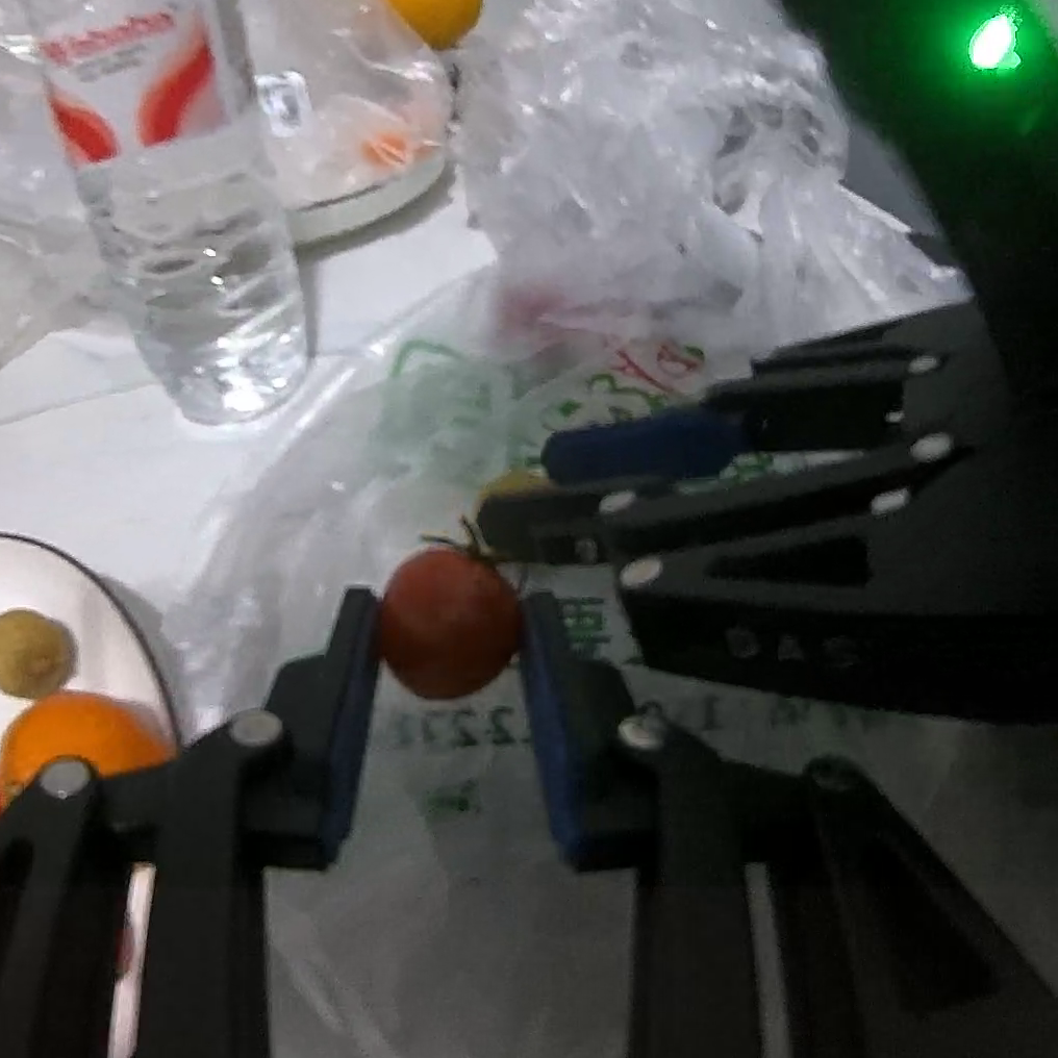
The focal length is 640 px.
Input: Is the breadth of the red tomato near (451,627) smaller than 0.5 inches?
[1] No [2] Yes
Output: [1]
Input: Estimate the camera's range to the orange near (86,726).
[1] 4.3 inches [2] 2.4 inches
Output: [1]
